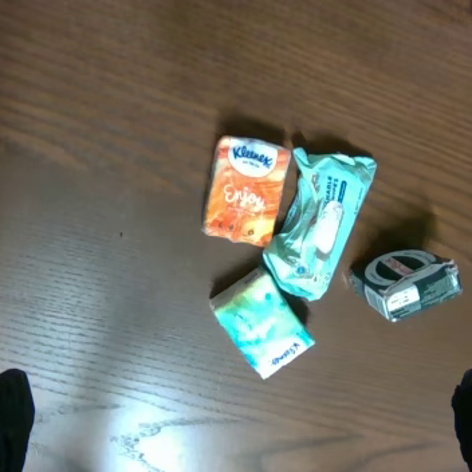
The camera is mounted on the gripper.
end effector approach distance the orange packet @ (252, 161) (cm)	23.6
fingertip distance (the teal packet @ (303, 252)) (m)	0.239
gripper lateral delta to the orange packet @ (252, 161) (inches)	right by 0.4
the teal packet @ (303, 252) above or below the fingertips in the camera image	above
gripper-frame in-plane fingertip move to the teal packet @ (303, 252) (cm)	right by 4.9, down by 7.9
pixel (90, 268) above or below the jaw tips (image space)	above
